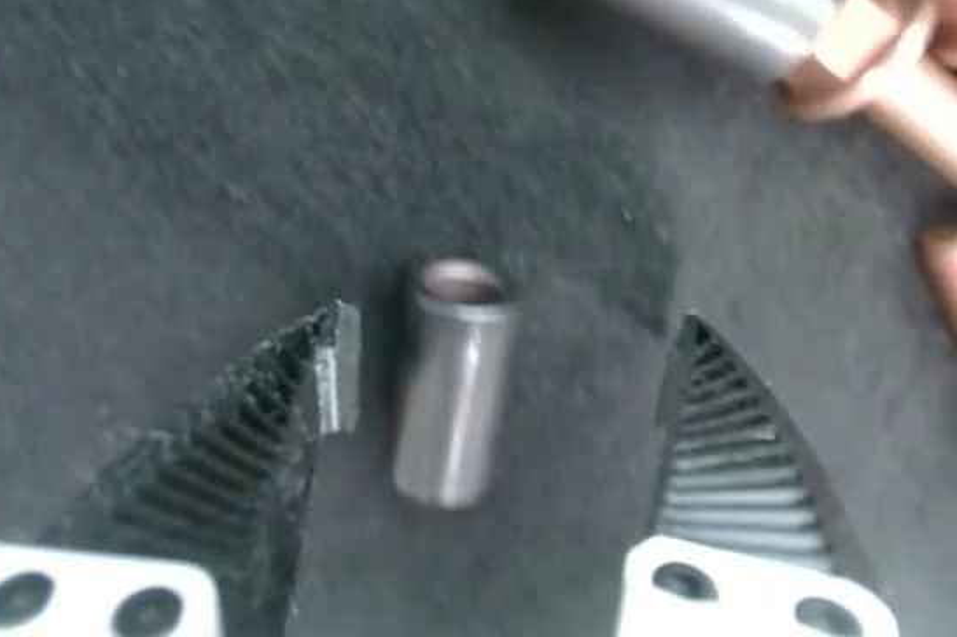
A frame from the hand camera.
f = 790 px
The true width of the sleeve is 16 mm.
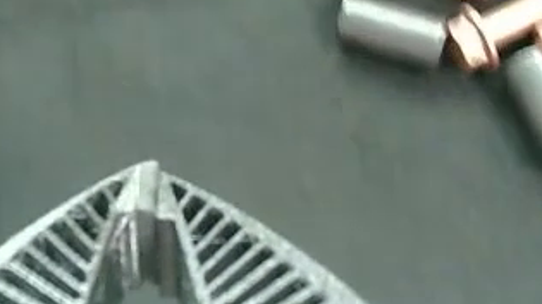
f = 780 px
The true width of the lone sleeve is 18 mm.
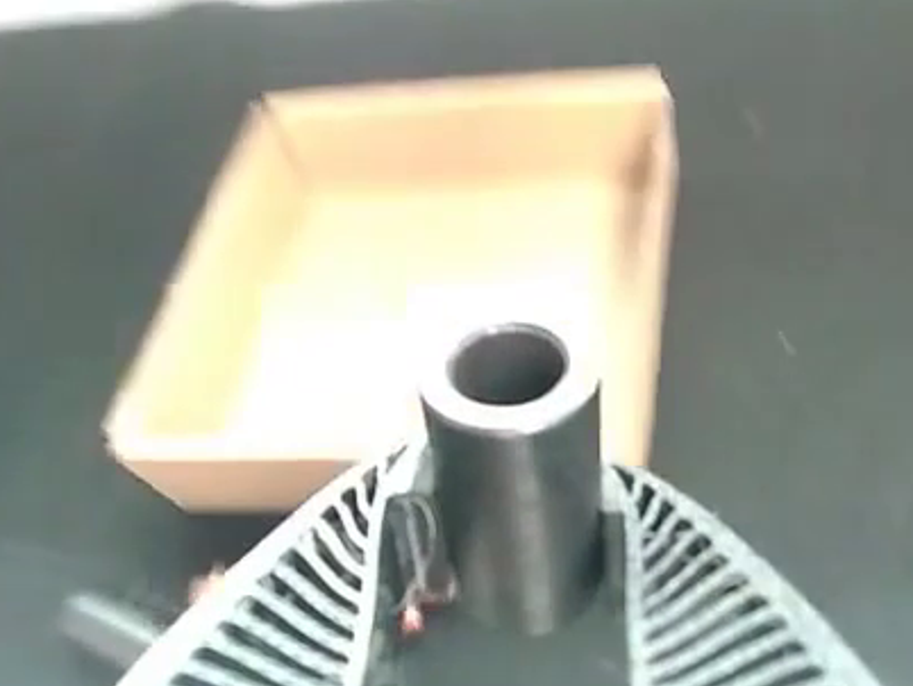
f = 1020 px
The true width of the black sleeve is 19 mm.
